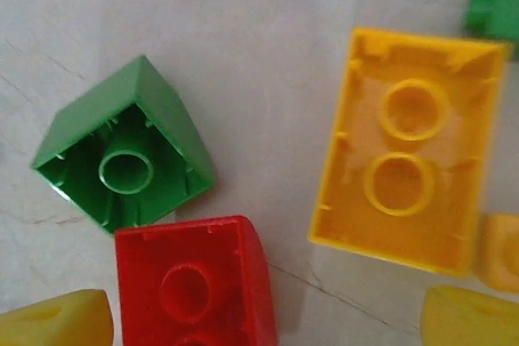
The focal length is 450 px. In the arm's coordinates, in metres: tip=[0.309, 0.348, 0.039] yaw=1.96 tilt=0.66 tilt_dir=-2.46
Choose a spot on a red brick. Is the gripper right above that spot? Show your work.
Red brick: at (197, 314)
Spot straight below the gripper: (276, 302)
Offset right in the image: about -0.016 m
Offset up in the image: about -0.001 m
Image right, in the arm's axes = (cos(yaw), sin(yaw)) = (cos(1.96), sin(1.96)) = (-0.379, 0.925)
Image up, in the arm's axes = (-sin(yaw), cos(yaw)) = (-0.925, -0.379)
Move = offset right * image right + offset up * image up = -0.016 * (-0.379, 0.925) + (-0.001) * (-0.925, -0.379) = (0.007, -0.014) m
Goal = tip + move = (0.309, 0.348) + (0.007, -0.014) = (0.316, 0.334) m
Distance to move = sqrt(0.007^2 + (-0.014)^2) = 0.016 m
Lined up (within 0.02 m)? 0.016 < 0.02, so yes
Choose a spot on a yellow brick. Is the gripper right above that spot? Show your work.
Yellow brick: at (412, 165)
Spot straight below the gripper: (276, 302)
Offset right in the image: about 0.032 m
Offset up in the image: about 0.030 m
Image right, in the arm's axes = (cos(yaw), sin(yaw)) = (cos(1.96), sin(1.96)) = (-0.379, 0.925)
Image up, in the arm's axes = (-sin(yaw), cos(yaw)) = (-0.925, -0.379)
Move = offset right * image right + offset up * image up = 0.032 * (-0.379, 0.925) + 0.030 * (-0.925, -0.379) = (-0.040, 0.018) m
Goal = tip + move = (0.309, 0.348) + (-0.040, 0.018) = (0.269, 0.366) m
Distance to move = sqrt((-0.040)^2 + 0.018^2) = 0.044 m
Lined up (within 0.02 m)? 0.044 >= 0.02, so no
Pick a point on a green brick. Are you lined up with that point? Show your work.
Green brick: at (128, 147)
Spot straight below the gripper: (276, 302)
Offset right in the image: about -0.033 m
Offset up in the image: about 0.036 m
Image right, in the arm's axes = (cos(yaw), sin(yaw)) = (cos(1.96), sin(1.96)) = (-0.379, 0.925)
Image up, in the arm's axes = (-sin(yaw), cos(yaw)) = (-0.925, -0.379)
Move = offset right * image right + offset up * image up = -0.033 * (-0.379, 0.925) + 0.036 * (-0.925, -0.379) = (-0.021, -0.044) m
Goal = tip + move = (0.309, 0.348) + (-0.021, -0.044) = (0.288, 0.304) m
Distance to move = sqrt((-0.021)^2 + (-0.044)^2) = 0.049 m
Lined up (within 0.02 m)? 0.049 >= 0.02, so no
